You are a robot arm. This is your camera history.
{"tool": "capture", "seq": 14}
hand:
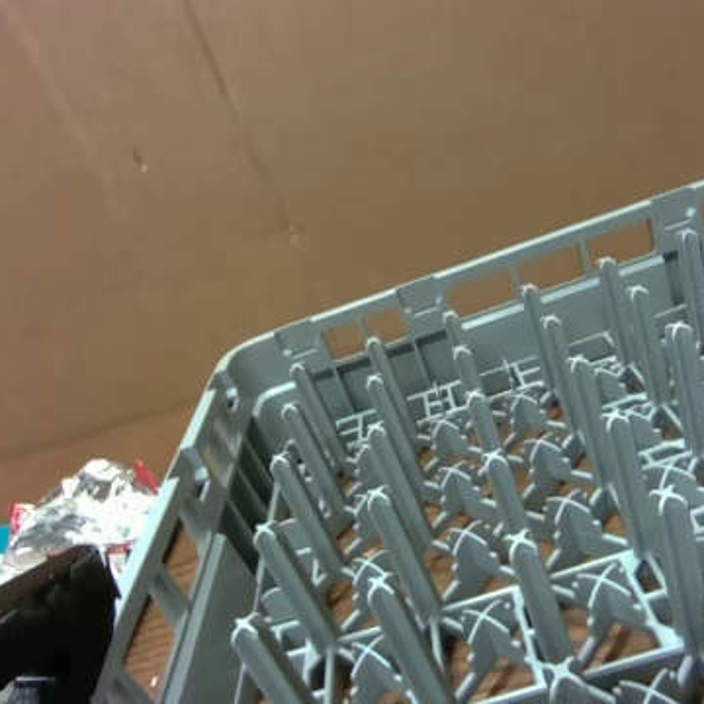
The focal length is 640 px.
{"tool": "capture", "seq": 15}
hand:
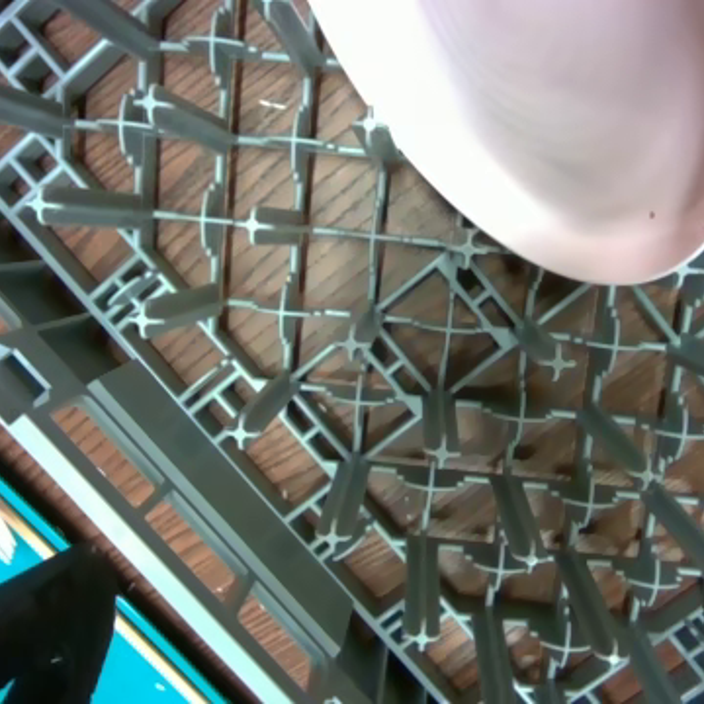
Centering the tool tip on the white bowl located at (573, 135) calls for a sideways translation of 0.050 meters right.
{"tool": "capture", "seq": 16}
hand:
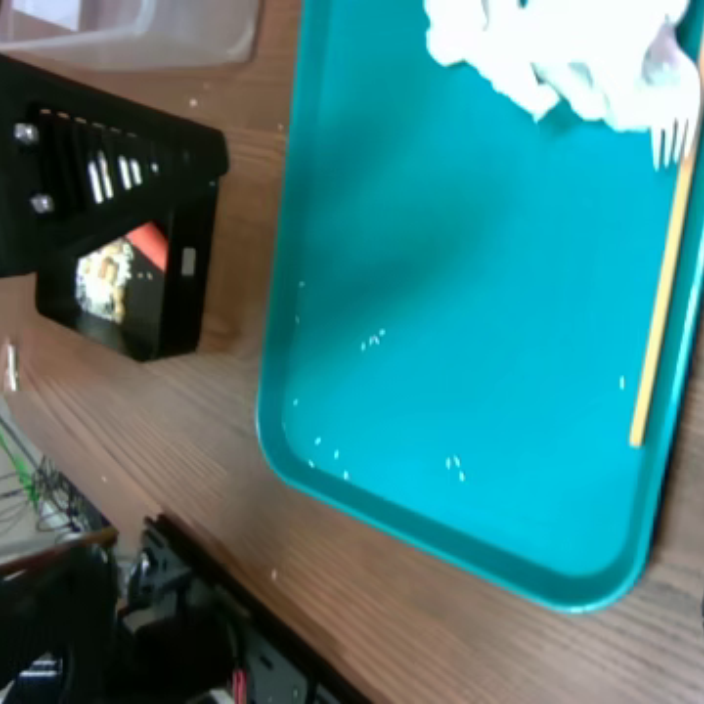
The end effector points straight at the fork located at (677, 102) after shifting 0.121 meters right and 0.054 meters up.
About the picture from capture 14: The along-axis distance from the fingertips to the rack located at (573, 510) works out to 0.173 meters.
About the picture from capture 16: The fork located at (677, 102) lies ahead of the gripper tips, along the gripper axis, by 0.240 meters.
